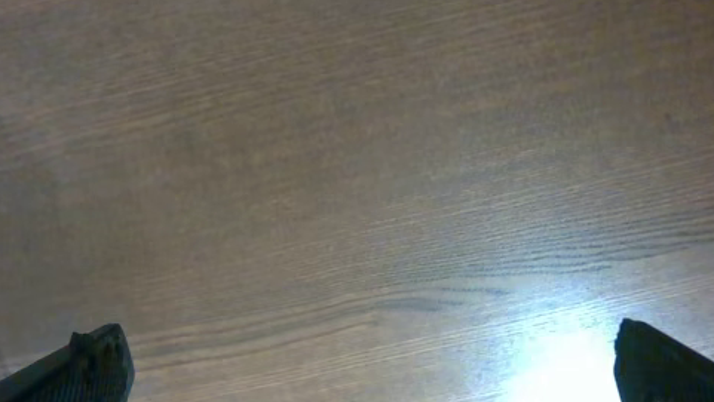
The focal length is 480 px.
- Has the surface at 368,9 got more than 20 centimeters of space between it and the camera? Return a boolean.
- true
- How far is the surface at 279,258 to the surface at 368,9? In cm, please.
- Close to 19 centimeters.
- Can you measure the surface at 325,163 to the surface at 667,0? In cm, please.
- The distance is about 26 centimeters.
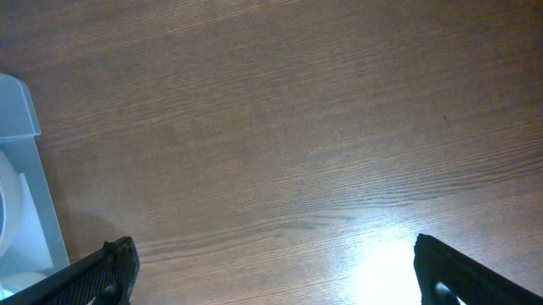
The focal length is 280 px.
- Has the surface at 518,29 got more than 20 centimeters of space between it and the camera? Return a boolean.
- true
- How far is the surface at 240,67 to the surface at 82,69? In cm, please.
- Close to 19 centimeters.
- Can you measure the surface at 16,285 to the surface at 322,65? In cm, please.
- The distance is about 45 centimeters.
